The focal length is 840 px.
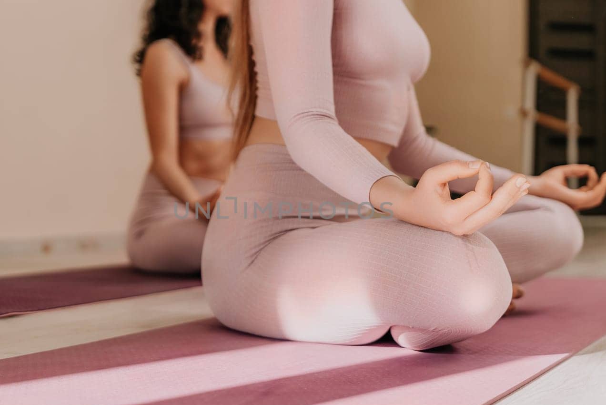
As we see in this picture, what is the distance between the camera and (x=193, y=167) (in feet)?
8.91

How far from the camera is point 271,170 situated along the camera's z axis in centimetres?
129

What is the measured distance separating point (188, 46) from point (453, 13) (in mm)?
4939

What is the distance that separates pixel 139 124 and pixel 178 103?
1905 millimetres

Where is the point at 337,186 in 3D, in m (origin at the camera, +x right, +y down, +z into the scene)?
(0.05, -0.02, 1.10)

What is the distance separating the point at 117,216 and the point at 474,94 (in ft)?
12.5

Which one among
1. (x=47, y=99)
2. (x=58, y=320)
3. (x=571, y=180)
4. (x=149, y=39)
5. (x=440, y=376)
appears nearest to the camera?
(x=440, y=376)

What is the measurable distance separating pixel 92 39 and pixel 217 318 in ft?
10.0

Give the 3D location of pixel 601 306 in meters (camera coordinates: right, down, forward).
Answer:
(0.62, 0.21, 1.74)

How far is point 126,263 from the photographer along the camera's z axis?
3055 mm

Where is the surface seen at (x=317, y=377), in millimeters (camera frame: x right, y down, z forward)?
(17, 209, 1002)

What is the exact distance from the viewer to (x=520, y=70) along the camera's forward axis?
790 cm

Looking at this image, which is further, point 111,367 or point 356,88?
point 356,88

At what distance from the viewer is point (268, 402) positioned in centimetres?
87

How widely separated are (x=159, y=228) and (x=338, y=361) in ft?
5.03

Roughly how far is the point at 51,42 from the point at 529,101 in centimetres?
452

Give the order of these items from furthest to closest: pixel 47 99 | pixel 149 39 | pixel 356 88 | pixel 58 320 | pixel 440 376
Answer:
pixel 47 99 → pixel 149 39 → pixel 58 320 → pixel 356 88 → pixel 440 376

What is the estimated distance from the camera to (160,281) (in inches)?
92.1

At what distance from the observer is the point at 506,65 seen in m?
7.87

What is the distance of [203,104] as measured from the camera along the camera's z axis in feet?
8.73

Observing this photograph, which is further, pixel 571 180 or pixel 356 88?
pixel 571 180

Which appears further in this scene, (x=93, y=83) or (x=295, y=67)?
(x=93, y=83)

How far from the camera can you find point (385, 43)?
1297 mm
